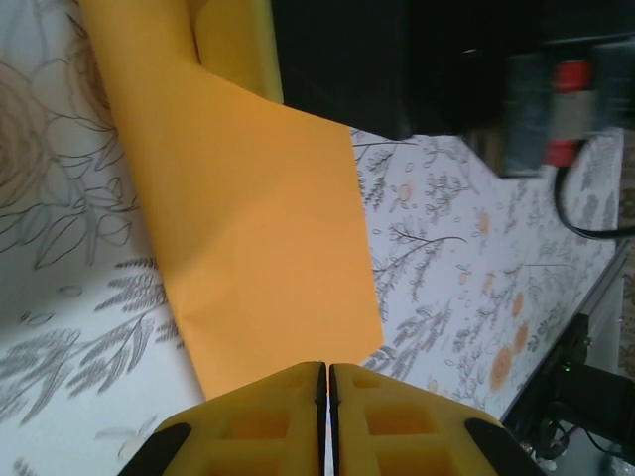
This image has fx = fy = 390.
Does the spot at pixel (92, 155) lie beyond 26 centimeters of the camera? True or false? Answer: False
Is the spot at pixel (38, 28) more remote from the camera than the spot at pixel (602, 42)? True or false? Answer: True
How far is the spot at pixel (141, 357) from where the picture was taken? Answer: 12 centimeters
